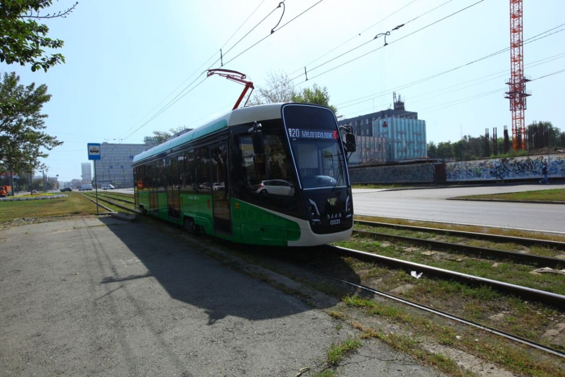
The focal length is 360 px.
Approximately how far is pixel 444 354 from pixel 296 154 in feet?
14.1

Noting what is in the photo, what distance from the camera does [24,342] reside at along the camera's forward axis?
161 inches

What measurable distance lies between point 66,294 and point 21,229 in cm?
1082

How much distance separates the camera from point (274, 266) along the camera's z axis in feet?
23.0

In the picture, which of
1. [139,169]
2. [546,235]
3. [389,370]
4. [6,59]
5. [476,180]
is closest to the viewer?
[389,370]

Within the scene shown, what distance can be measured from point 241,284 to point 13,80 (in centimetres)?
2238

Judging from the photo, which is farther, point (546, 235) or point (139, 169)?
point (139, 169)

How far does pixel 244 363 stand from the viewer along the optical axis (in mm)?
3477

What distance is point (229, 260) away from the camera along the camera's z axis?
757 cm

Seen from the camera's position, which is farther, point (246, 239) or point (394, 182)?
point (394, 182)

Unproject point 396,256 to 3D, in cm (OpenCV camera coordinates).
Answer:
(237, 142, 751)

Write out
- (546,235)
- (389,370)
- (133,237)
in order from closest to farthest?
(389,370) → (546,235) → (133,237)

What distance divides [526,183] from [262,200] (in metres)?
33.0

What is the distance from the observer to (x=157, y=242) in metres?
10.3

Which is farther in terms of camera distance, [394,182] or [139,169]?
[394,182]

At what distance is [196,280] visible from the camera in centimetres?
631

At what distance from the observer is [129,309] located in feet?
16.4

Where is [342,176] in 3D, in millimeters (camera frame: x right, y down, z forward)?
(1225, -245, 7336)

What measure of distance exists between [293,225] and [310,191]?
700mm

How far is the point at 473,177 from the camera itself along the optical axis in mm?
36344

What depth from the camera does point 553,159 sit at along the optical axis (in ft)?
98.2

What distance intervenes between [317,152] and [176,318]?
4.12 meters

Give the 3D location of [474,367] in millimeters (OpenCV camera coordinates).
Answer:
(1761, 1636, 3291)
